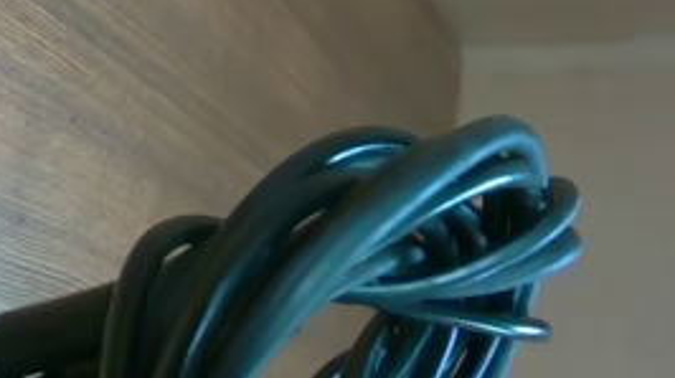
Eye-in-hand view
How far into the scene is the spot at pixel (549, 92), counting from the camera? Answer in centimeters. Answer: Depth: 90.8 centimeters.
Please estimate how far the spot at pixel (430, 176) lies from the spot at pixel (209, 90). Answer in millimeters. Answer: approx 410 millimeters
